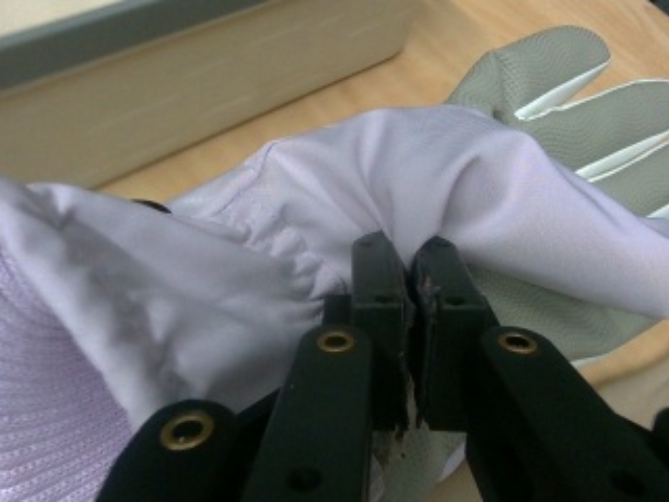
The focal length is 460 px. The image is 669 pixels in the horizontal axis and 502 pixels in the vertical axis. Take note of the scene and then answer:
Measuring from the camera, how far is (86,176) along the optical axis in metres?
0.21

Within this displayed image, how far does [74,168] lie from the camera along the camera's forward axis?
199 millimetres

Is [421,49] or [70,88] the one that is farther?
[421,49]

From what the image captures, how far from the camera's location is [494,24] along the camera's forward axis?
0.30 metres

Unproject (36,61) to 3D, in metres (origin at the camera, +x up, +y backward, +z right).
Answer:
(0.060, -0.148, -0.095)

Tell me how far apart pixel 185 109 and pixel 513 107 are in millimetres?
140

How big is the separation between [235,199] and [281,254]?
0.02 metres

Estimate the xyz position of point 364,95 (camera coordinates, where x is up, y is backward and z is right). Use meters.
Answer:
(0.089, -0.260, 0.018)

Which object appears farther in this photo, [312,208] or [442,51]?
[442,51]

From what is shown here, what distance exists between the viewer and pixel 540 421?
0.05 metres

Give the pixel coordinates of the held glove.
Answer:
(414,199)

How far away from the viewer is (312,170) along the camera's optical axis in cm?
11.4

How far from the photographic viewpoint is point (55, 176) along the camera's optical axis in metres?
0.20

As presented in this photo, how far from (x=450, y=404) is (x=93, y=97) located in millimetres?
168

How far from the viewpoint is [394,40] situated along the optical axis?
0.25m

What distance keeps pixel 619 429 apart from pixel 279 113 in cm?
22.8

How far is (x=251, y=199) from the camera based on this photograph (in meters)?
0.11
